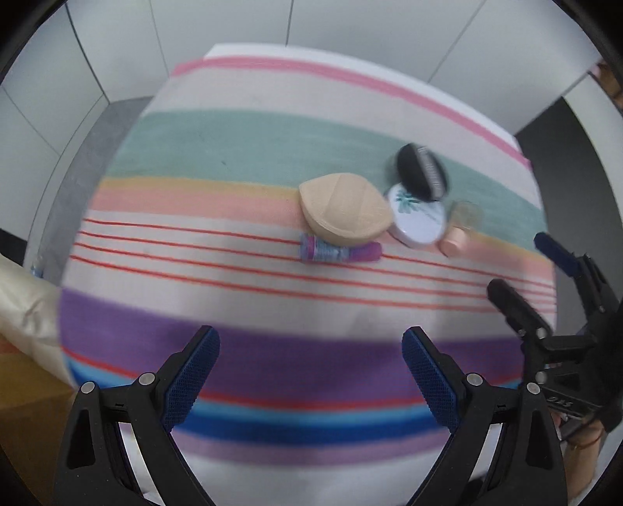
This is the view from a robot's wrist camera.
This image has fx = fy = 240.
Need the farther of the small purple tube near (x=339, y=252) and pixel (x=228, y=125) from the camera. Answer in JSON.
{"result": "pixel (x=228, y=125)"}

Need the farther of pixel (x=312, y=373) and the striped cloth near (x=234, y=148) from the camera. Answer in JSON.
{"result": "striped cloth near (x=234, y=148)"}

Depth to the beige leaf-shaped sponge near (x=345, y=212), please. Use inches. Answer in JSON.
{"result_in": 6.2}

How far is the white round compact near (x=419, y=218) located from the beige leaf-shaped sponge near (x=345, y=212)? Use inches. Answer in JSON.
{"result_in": 2.6}

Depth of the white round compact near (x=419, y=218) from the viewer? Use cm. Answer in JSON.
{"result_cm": 17.4}

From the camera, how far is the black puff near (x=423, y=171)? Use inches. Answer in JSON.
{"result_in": 6.6}

